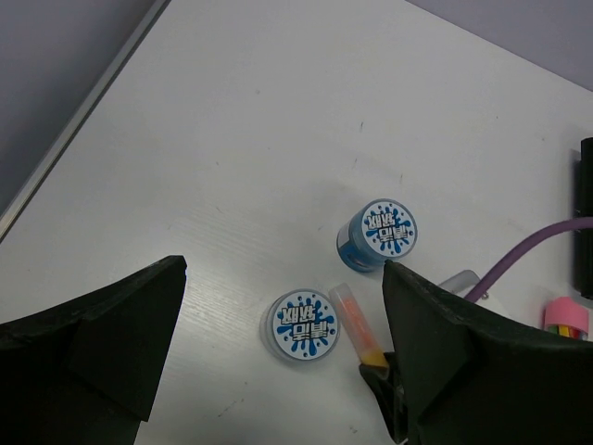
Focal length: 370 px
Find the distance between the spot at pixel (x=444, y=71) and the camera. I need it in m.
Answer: The spot at pixel (x=444, y=71) has a depth from the camera of 0.546 m.
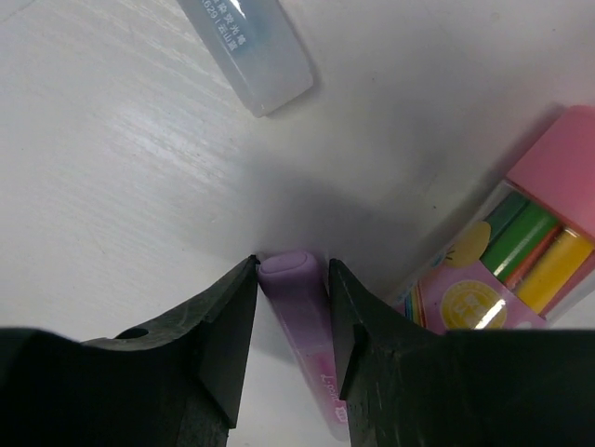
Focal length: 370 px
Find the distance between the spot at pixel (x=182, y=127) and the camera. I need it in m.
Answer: The spot at pixel (x=182, y=127) has a depth from the camera of 0.126 m.
